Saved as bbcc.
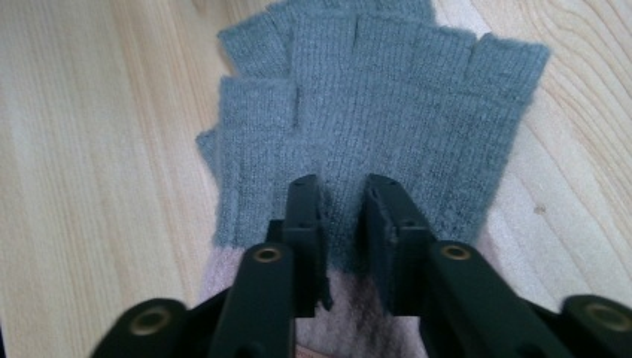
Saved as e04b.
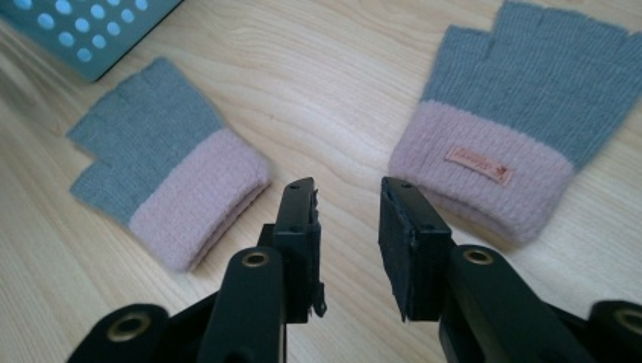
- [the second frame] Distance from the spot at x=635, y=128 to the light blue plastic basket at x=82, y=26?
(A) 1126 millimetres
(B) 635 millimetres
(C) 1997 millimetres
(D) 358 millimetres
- D
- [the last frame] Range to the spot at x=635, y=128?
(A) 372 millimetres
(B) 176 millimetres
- B
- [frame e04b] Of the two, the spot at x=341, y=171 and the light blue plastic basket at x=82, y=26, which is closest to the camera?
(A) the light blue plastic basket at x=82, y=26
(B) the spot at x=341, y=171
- B
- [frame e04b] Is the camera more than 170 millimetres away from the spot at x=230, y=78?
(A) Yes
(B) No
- A
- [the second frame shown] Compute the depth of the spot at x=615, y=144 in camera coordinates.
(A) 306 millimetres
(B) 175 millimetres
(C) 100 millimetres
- B
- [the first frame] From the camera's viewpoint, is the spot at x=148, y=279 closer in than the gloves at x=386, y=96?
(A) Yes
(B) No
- B
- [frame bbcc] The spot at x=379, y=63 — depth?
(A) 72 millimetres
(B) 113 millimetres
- B
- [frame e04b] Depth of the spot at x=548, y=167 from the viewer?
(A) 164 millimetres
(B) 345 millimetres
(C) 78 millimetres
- A
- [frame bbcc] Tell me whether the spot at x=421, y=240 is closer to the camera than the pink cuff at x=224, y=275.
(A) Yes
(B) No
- A
